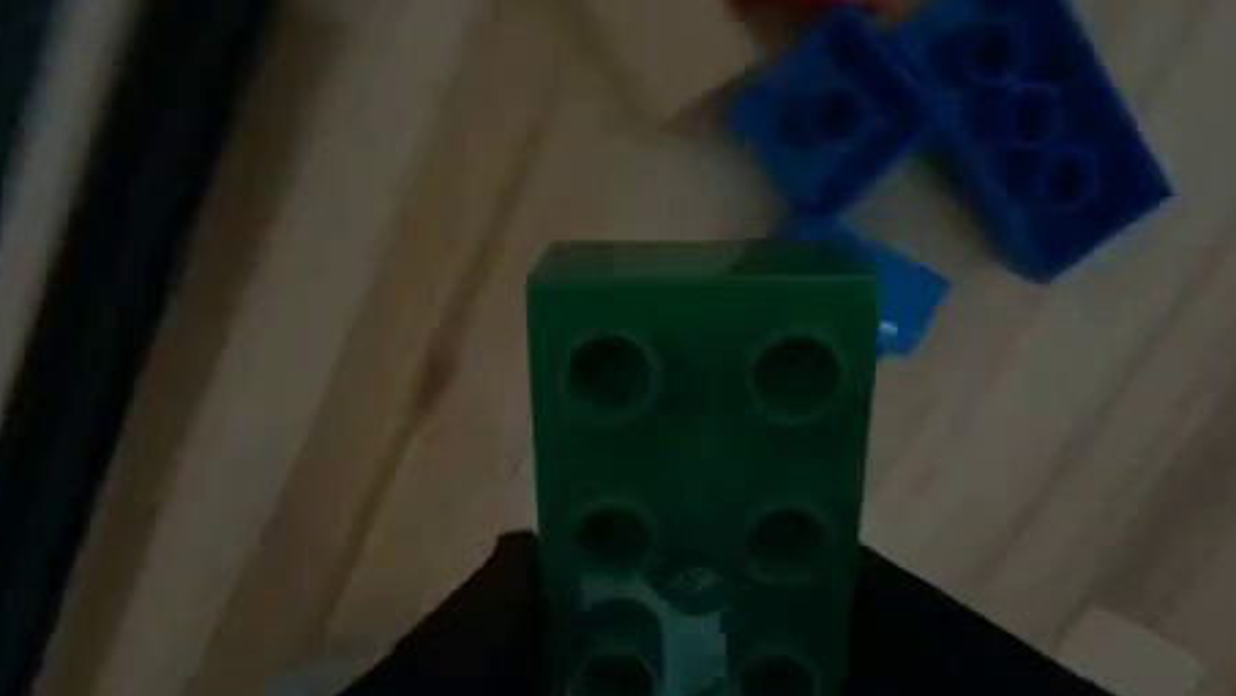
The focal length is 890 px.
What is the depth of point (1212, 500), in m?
0.23
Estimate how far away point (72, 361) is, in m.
0.20
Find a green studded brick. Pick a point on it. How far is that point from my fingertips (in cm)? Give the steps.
Where the fingertips would meet: at (702, 588), depth ~ 11.0 cm
Green studded brick: at (702, 454), depth ~ 8.1 cm
Ahead = object depth - fingertip depth = 8.1 - 11.0 = -2.9 cm
Right of the fingertips ~ -0.3 cm
Down from the fingertips ~ -1.7 cm
Distance = sqrt(ahead**2 + right**2 + down**2) = sqrt((-2.9)**2 + (-0.3)**2 + (-1.7)**2) = 3.4 cm
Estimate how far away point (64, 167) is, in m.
0.19
